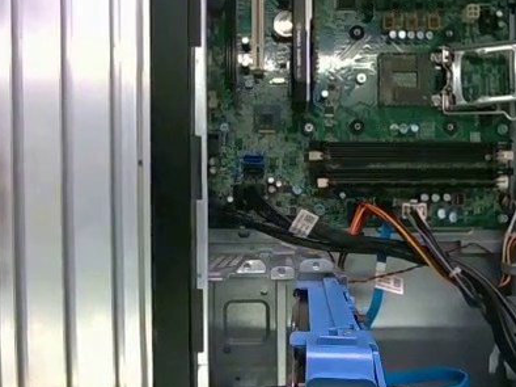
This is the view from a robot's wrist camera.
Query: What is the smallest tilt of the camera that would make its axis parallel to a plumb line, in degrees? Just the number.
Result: 3
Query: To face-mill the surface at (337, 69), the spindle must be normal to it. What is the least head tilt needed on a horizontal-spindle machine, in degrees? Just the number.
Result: 89
